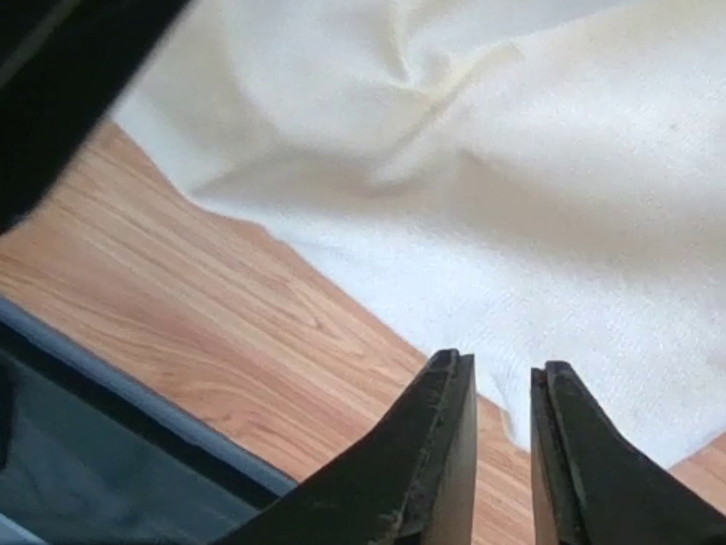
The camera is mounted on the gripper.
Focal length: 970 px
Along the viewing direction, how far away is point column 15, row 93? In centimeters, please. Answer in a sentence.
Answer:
Point column 15, row 93 lies at roughly 11.2 centimetres from the camera.
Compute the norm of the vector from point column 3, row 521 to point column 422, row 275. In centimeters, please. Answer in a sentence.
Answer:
A straight line from point column 3, row 521 to point column 422, row 275 would be 31.0 centimetres long.
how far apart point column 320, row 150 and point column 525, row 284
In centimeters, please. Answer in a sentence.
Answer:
Measured in 3D, the distance from point column 320, row 150 to point column 525, row 284 is 6.3 centimetres.
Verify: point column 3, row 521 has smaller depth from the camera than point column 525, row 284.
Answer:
no
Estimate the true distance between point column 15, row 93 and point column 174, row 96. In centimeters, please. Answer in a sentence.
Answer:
The 3D distance between point column 15, row 93 and point column 174, row 96 comes to 15.4 centimetres.
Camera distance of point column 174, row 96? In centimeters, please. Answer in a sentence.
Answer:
From the lens, point column 174, row 96 is about 26.4 centimetres away.
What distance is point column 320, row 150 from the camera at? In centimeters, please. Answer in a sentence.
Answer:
From the viewpoint of this photo, point column 320, row 150 is 25.4 centimetres away.
